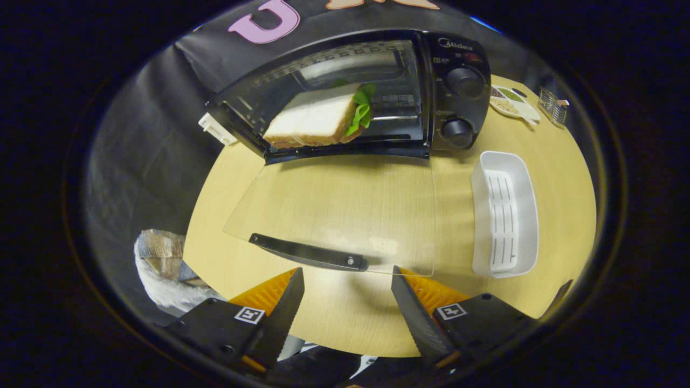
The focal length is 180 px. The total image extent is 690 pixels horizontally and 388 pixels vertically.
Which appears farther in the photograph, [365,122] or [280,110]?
[280,110]

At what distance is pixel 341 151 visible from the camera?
24.3 centimetres

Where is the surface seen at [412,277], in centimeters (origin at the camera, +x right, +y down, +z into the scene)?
(4.9, 6.8, 11.9)

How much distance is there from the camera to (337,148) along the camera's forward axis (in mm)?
245

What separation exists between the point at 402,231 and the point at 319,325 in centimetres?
19.8

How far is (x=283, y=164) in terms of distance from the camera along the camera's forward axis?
315mm

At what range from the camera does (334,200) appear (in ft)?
0.831

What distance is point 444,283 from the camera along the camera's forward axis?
0.167 metres

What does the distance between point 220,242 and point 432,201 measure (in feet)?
1.412

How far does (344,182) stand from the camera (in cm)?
25.7

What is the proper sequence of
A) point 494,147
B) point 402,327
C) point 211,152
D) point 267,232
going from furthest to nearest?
1. point 211,152
2. point 267,232
3. point 494,147
4. point 402,327

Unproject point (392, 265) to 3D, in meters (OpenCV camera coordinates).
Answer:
(0.052, 0.090, 0.196)

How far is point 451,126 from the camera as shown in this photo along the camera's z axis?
0.148 metres

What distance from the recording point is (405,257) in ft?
0.639

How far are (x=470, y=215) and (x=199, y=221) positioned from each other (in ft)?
2.111

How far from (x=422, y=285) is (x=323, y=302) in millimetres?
163

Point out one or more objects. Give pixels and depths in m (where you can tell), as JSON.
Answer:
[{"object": "round wooden table", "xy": [560, 178]}, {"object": "toaster oven", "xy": [377, 91]}, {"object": "white tray", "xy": [504, 213]}, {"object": "sandwich", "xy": [318, 118], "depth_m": 0.168}]
